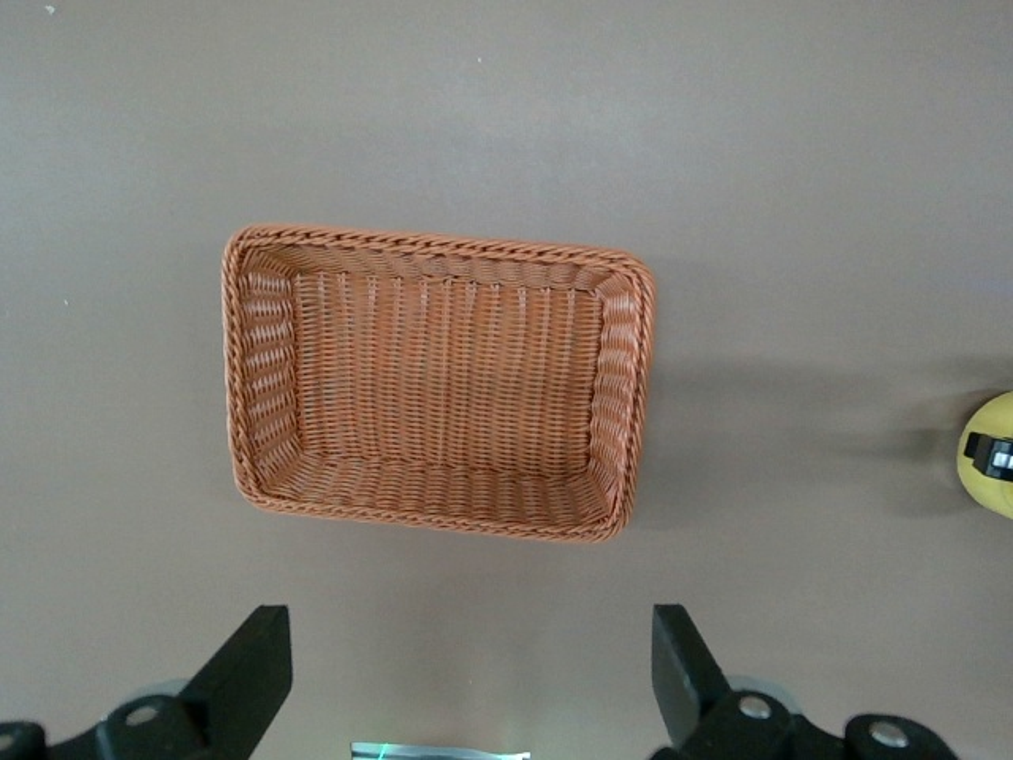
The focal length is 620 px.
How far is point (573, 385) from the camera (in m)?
0.548
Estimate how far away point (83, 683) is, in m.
0.663
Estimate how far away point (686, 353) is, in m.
0.537
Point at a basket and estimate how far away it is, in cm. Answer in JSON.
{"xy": [436, 382], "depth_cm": 55.5}
